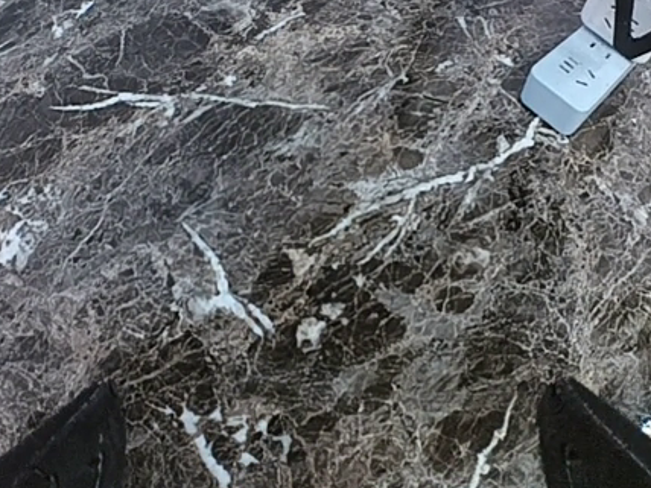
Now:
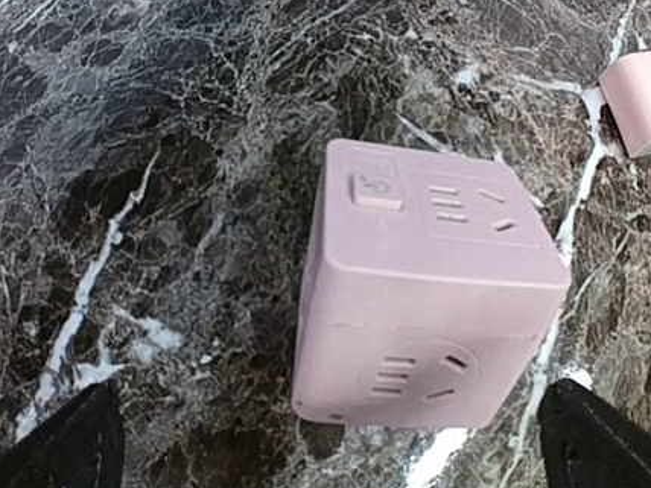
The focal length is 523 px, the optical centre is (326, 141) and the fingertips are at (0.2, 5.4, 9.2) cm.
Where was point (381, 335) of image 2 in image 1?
out of view
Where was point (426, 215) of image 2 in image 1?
out of view
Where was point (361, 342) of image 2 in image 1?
out of view
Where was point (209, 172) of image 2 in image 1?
[556, 413]
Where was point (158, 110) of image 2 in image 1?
[512, 359]
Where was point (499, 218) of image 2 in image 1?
out of view
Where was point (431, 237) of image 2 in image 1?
out of view
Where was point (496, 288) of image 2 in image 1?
out of view
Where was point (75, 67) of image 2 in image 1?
[431, 312]
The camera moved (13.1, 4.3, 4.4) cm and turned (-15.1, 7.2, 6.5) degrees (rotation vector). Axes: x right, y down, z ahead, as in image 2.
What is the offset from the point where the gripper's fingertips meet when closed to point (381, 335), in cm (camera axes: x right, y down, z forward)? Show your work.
Match in image 1: out of view, so can't triangulate
Depth by eye ≈ 11.2 cm
Right of the camera ≈ 1.2 cm
Down from the camera ≈ 4.4 cm
From the fingertips = (right, down, depth) - fingertips = (1.2, 4.4, 11.2) - (0.2, 5.4, 9.2) = (1.0, -1.0, 2.0) cm
Between the fingers? no
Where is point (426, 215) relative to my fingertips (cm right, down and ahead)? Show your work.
Match in image 1: out of view, so can't triangulate
Depth by eye ≈ 12.4 cm
Right of the camera = (x - centre x) * depth / focal length = (426 - 326) * 12.4 / 523 = 2.4 cm
Down from the camera = (y - centre y) * depth / focal length = (215 - 141) * 12.4 / 523 = 1.8 cm
From the fingertips = (right, down, depth) - fingertips = (2.4, 1.8, 12.4) - (0.2, 5.4, 9.2) = (2.2, -3.6, 3.2) cm
Between the fingers? no
